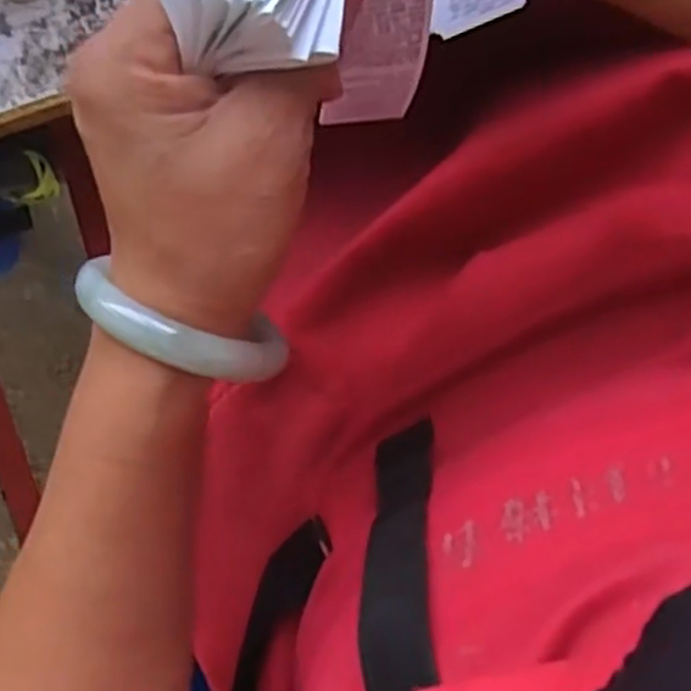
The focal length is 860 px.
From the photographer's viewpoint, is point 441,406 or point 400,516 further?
point 441,406

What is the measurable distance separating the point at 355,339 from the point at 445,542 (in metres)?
0.109

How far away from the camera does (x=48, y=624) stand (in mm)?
274

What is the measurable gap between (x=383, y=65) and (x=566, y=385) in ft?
0.408

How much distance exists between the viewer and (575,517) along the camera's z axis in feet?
0.856

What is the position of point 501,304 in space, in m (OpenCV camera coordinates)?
(0.060, -0.017, 0.342)

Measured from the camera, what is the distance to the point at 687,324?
0.994 ft

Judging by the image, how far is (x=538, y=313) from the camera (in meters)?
0.333

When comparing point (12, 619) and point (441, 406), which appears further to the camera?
point (441, 406)

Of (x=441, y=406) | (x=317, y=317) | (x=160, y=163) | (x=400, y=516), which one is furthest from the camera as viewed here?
(x=317, y=317)

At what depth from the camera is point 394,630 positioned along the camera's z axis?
267mm

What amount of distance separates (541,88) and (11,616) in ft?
0.977

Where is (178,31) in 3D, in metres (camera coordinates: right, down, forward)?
(-0.043, -0.080, 0.212)

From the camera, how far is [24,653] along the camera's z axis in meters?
0.280

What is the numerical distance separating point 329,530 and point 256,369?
0.335 ft

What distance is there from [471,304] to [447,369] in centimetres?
2.8

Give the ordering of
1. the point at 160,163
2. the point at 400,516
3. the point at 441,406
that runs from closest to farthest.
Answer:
the point at 160,163, the point at 400,516, the point at 441,406

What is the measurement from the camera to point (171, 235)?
22.9cm

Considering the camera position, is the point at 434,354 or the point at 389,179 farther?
the point at 389,179

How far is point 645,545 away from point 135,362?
148 mm

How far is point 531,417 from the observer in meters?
0.301

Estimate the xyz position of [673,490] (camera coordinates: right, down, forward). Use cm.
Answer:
(9.0, 3.9, 25.2)

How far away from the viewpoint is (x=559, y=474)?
274mm
